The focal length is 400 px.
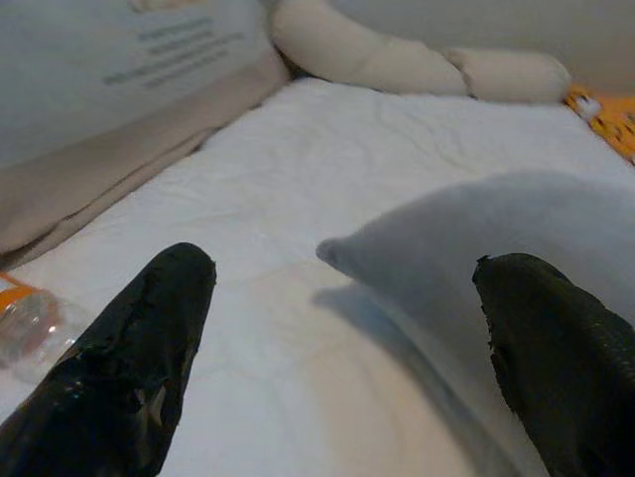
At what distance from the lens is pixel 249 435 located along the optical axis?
26.2cm

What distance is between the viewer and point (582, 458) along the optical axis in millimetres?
66

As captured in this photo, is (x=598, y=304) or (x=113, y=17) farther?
(x=113, y=17)

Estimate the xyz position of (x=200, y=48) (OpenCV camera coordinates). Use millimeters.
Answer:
(-195, -319, 683)

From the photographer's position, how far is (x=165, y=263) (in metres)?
0.086

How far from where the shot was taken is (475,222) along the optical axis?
25.1cm

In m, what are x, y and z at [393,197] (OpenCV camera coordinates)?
(0.105, -0.052, 0.545)

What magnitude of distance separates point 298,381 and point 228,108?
0.585 meters

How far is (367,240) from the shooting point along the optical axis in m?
0.302

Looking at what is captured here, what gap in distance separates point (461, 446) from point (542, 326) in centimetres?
23.0

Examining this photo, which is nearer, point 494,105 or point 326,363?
point 326,363

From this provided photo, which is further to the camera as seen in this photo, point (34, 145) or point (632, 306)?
point (34, 145)

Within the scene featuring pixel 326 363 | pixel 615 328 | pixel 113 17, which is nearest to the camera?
pixel 615 328

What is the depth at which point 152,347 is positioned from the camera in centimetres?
6.6

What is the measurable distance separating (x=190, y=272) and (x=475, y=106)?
949mm

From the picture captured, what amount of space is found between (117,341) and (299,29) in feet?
3.297

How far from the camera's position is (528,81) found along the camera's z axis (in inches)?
37.09

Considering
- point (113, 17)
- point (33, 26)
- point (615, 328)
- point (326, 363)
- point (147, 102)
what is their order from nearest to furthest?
point (615, 328) < point (326, 363) < point (33, 26) < point (113, 17) < point (147, 102)

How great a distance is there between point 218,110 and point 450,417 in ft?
2.041

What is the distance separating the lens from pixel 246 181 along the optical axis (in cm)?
55.5

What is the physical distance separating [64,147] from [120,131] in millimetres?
86

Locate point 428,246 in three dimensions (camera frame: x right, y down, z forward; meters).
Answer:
(0.074, 0.007, 0.264)

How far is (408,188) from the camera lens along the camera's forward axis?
571 millimetres
